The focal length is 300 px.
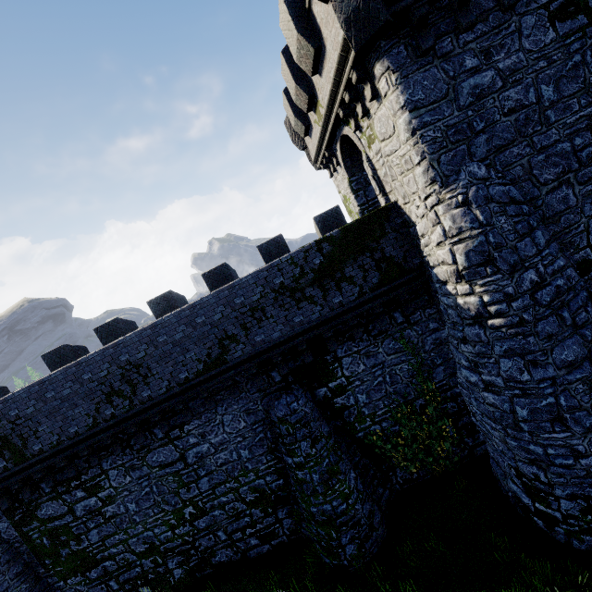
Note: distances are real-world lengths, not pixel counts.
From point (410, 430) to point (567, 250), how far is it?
25.5 ft

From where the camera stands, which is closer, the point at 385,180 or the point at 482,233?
the point at 482,233

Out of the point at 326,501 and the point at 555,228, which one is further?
the point at 326,501

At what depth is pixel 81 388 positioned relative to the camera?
10.4m

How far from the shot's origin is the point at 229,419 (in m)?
11.2

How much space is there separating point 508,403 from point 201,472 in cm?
1074

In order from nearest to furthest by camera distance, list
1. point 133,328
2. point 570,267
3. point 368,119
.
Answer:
point 570,267, point 368,119, point 133,328

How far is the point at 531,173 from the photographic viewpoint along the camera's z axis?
718 cm

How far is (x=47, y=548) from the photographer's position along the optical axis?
11.8 meters

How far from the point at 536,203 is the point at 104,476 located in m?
16.8

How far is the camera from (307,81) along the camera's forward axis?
35.3 feet

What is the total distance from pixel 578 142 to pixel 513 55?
259 centimetres

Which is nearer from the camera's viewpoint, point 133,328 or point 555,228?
point 555,228

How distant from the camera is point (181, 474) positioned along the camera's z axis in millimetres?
11500

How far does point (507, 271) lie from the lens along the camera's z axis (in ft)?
22.5

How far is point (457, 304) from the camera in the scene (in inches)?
311

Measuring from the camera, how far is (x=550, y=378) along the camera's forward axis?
6980 millimetres

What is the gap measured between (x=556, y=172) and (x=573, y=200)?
0.82 m

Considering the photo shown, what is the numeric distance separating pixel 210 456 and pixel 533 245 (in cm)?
1235

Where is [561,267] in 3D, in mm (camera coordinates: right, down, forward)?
(6377, -676, 7098)

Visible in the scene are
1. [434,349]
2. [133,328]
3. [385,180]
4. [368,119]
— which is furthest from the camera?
[133,328]

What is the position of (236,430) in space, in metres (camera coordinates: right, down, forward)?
(-2.28, 5.13, 11.29)

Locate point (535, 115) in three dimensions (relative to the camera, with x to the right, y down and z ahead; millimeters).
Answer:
(5648, -4272, 6992)
